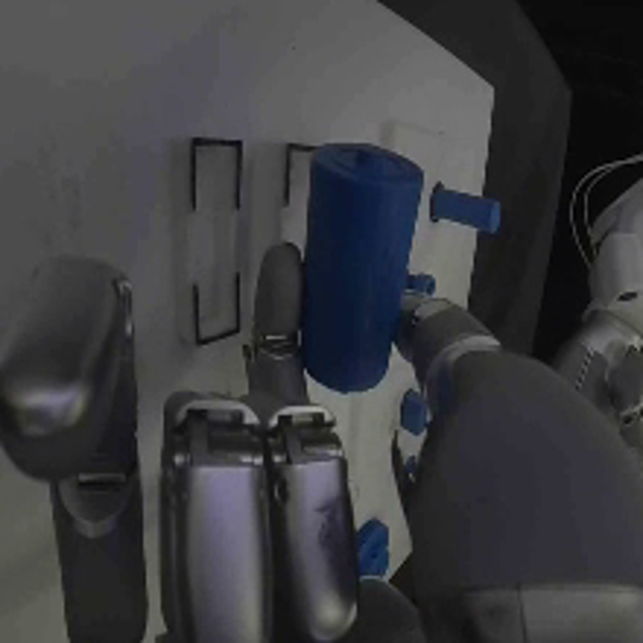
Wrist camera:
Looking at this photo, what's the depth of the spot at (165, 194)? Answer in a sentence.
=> Its depth is about 12.5 centimeters.
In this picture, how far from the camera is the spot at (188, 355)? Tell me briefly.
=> 14.6 centimeters from the camera.
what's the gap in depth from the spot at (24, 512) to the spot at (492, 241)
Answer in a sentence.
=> My estimate is 25.8 centimeters.
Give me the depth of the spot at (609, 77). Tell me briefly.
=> Roughly 94.9 centimeters from the viewpoint.
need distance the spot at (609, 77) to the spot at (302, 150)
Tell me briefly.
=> Around 134.1 centimeters.
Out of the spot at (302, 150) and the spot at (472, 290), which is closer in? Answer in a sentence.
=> The spot at (302, 150) is closest.
